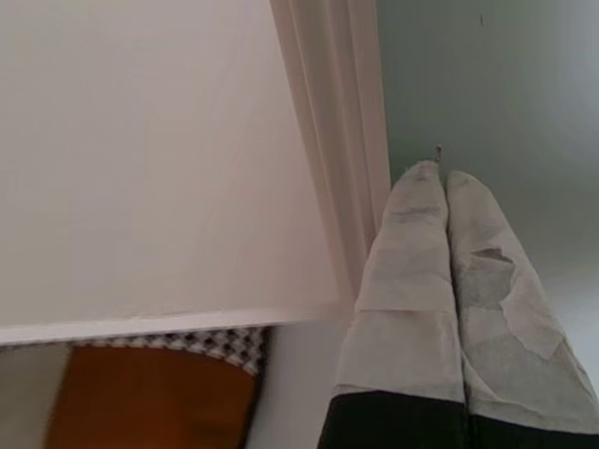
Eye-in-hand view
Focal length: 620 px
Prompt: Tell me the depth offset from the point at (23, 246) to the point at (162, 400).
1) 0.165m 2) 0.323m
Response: 2) 0.323m

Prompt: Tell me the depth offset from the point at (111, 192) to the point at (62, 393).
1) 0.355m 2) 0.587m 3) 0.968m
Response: 1) 0.355m

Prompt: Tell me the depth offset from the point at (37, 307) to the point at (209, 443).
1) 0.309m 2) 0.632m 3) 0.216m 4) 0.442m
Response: 1) 0.309m

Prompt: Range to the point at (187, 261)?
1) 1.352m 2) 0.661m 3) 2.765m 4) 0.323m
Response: 4) 0.323m

